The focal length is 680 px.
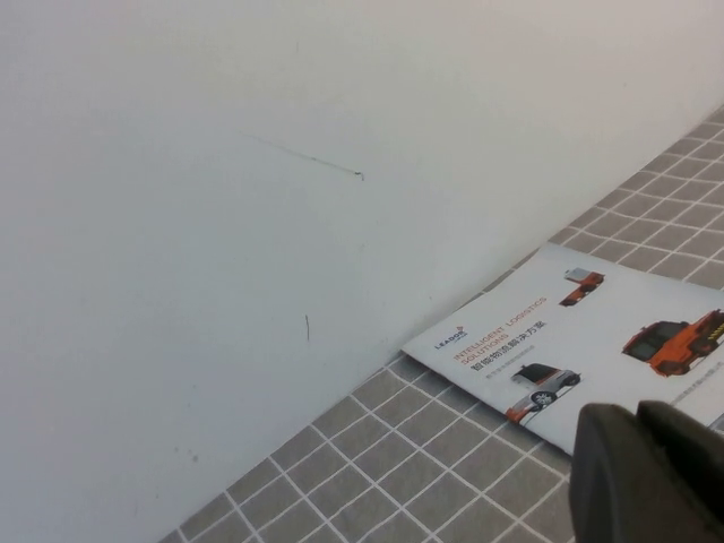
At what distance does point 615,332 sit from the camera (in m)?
0.618

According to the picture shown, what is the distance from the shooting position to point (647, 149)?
88.0cm

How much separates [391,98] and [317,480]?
1.136 feet

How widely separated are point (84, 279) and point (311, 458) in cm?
25.5

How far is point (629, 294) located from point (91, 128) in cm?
49.5

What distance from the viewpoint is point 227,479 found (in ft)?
2.041

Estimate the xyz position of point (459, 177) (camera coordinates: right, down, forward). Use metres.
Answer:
(0.105, -0.107, 0.702)

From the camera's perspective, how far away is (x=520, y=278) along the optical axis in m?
0.754

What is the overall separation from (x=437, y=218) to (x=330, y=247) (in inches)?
5.21

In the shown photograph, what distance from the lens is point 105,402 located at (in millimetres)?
534

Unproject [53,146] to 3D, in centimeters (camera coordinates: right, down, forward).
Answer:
(-20.3, -9.0, 46.0)

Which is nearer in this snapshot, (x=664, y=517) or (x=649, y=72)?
(x=664, y=517)

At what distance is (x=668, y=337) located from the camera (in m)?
0.587

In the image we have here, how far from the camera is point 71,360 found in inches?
20.03

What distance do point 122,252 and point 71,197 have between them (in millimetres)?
55

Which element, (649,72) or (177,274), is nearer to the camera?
(177,274)

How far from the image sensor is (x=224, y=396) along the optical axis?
1.966ft

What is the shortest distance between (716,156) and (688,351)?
0.380 meters

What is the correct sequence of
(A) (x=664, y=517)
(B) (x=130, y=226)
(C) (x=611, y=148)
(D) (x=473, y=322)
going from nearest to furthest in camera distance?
1. (A) (x=664, y=517)
2. (B) (x=130, y=226)
3. (D) (x=473, y=322)
4. (C) (x=611, y=148)

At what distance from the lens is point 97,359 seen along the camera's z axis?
521mm

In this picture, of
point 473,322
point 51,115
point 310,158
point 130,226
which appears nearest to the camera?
point 51,115

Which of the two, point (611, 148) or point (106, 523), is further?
point (611, 148)

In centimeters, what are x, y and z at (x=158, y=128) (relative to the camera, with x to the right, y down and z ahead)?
(-14.5, -11.1, 50.0)
